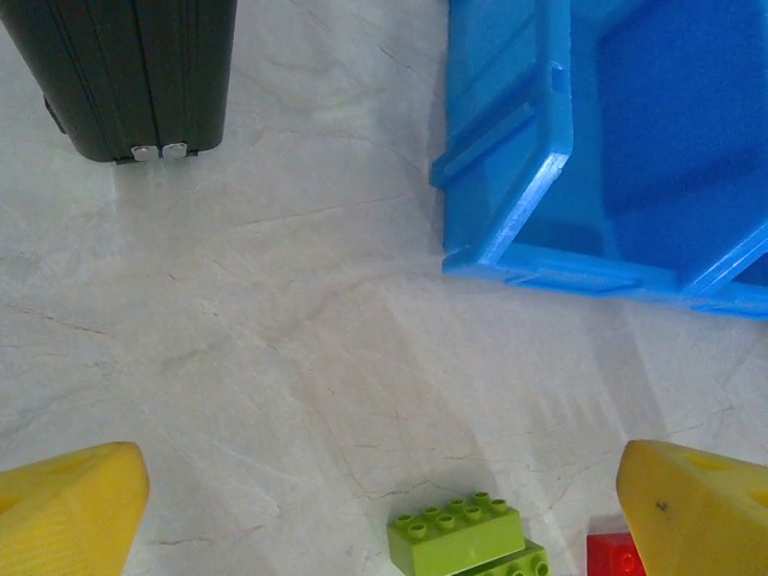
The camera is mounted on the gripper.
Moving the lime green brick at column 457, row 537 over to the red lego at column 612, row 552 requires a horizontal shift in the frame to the right.
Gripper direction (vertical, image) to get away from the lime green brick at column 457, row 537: up.
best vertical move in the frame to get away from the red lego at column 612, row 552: up
